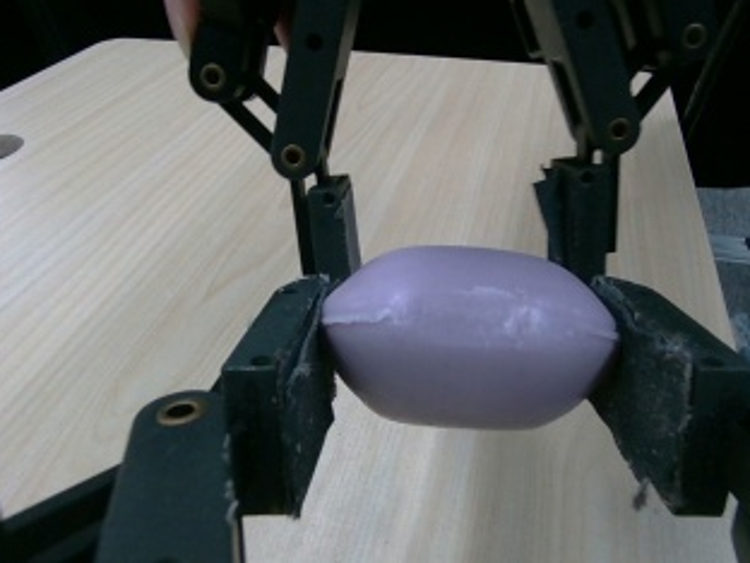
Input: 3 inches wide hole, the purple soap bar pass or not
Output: Yes.
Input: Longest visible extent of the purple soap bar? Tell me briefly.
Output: Approximately 1.8 inches.
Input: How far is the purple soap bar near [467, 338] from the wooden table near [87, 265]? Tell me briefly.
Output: Best guess: 11.7 inches.
